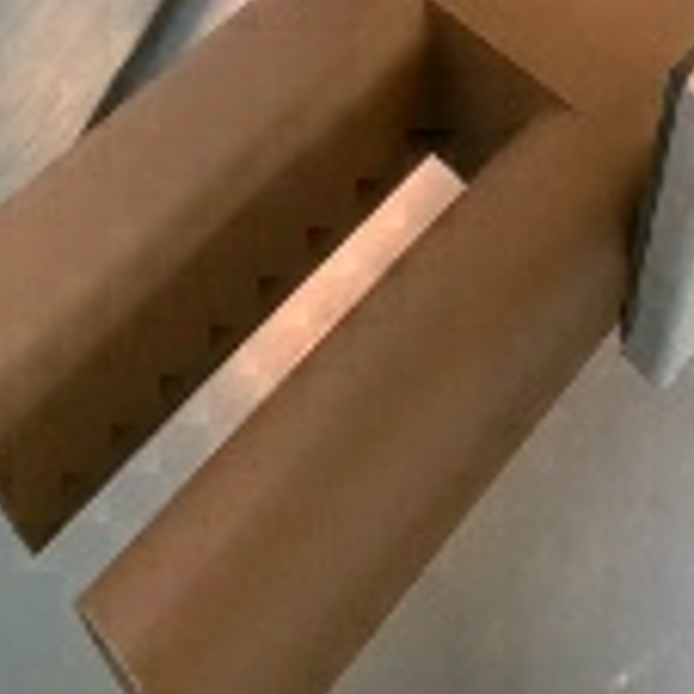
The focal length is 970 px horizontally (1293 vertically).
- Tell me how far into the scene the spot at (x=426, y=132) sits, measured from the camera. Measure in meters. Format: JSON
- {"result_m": 0.162}
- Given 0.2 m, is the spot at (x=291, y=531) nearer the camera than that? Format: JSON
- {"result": true}
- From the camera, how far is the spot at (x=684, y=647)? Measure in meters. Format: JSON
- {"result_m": 0.210}
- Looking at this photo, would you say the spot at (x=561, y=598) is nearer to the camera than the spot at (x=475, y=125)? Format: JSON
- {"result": false}
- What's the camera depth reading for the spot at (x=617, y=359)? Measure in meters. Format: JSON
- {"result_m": 0.242}
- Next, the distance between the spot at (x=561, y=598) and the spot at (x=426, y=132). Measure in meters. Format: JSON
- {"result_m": 0.096}
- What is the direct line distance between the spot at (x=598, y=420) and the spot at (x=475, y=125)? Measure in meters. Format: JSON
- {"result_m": 0.099}
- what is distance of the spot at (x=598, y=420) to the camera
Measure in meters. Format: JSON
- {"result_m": 0.236}
